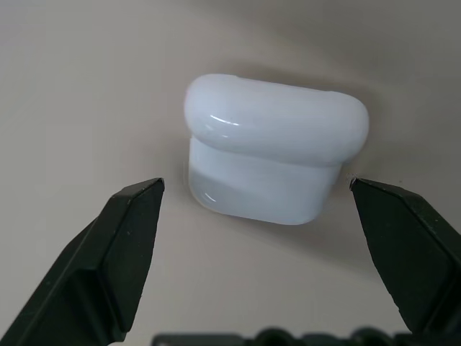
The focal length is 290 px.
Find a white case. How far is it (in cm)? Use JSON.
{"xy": [274, 158], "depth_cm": 8.4}
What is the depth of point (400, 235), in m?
0.074
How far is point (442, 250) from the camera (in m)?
0.062
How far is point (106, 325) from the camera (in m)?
0.066
